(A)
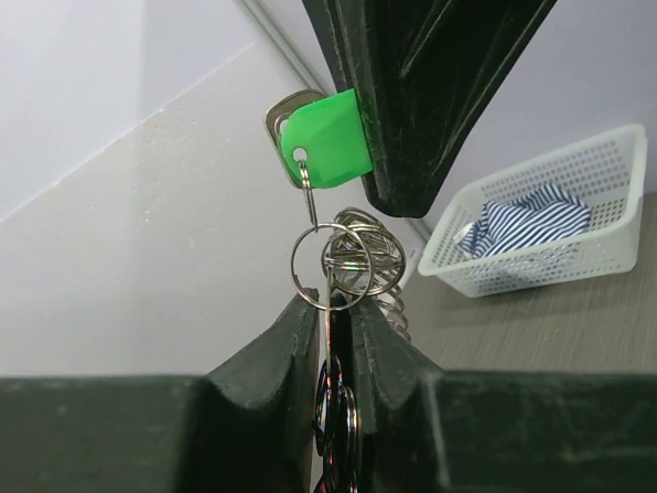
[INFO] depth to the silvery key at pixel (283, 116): 120 millimetres
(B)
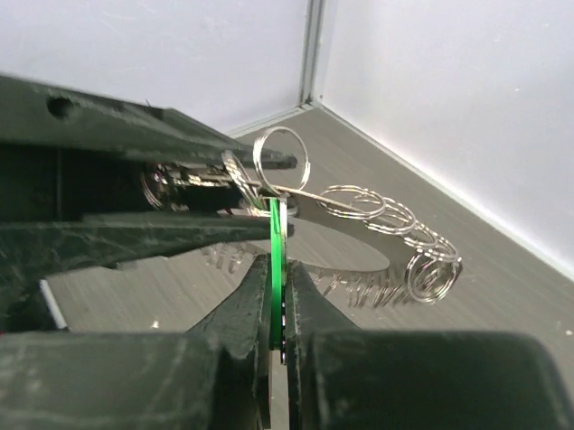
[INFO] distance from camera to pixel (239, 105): 930 millimetres
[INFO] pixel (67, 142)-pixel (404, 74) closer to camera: pixel (67, 142)
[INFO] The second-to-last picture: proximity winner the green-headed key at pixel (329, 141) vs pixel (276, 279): the green-headed key at pixel (329, 141)
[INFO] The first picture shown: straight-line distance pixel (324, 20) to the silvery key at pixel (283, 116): 34 millimetres
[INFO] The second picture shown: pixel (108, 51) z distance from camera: 675 millimetres
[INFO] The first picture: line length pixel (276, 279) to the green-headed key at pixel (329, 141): 770 millimetres
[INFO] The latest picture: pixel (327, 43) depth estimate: 939 millimetres
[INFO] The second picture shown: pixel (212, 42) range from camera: 789 millimetres
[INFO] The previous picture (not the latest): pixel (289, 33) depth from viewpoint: 944 millimetres
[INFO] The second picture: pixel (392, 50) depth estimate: 803 millimetres
